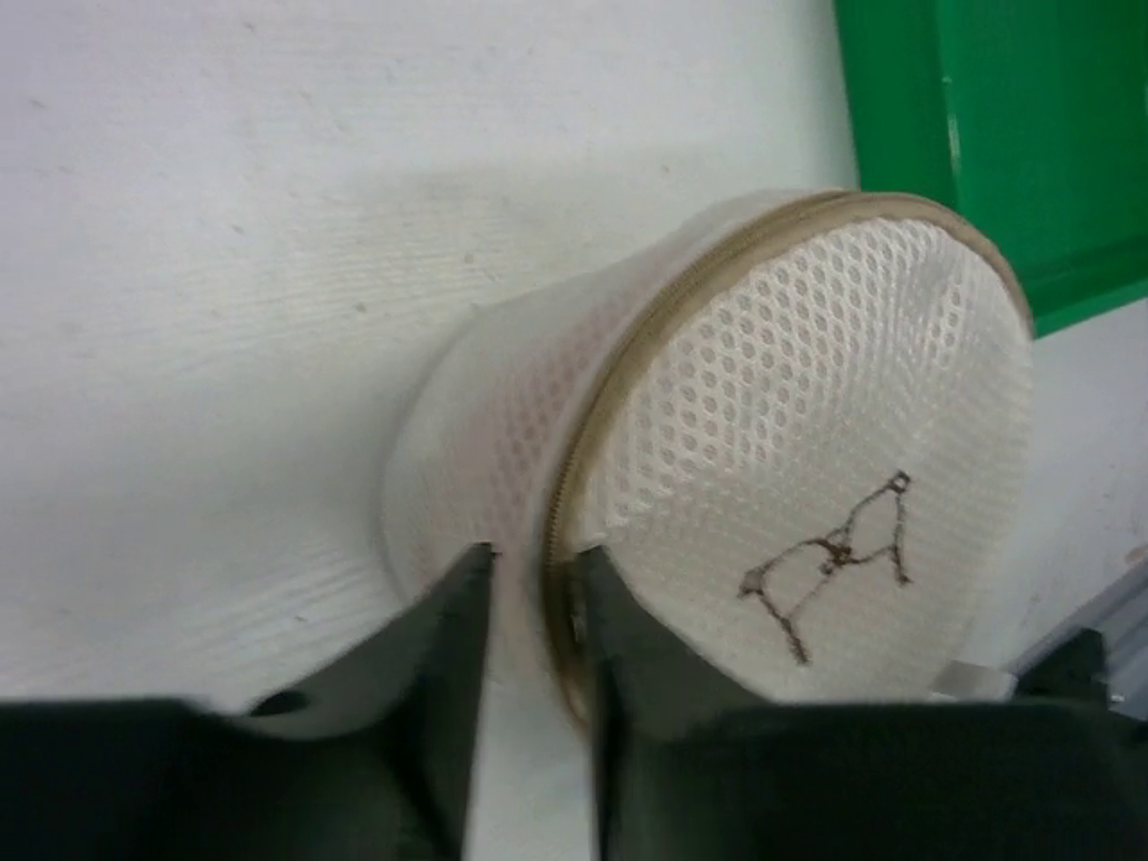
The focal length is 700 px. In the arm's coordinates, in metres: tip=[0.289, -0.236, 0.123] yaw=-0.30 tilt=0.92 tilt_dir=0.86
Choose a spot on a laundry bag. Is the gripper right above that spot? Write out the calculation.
Laundry bag: at (806, 413)
Going straight down, the gripper lands at: (546, 551)
Error right in the picture ≈ 0.054 m
Error up in the picture ≈ 0.029 m
Picture right, in the arm's axes = (cos(yaw), sin(yaw)) = (cos(-0.30), sin(-0.30)) = (0.955, -0.296)
Picture up, in the arm's axes = (-sin(yaw), cos(yaw)) = (0.296, 0.955)
Move = error right × picture right + error up × picture up = 0.054 × (0.955, -0.296) + 0.029 × (0.296, 0.955) = (0.060, 0.012) m
New position = tip + move = (0.289, -0.236) + (0.060, 0.012) = (0.349, -0.224) m
Length of the move = √(0.060² + 0.012²) = 0.061 m
Lined up (within 0.02 m)? 0.061 ≥ 0.02, so no
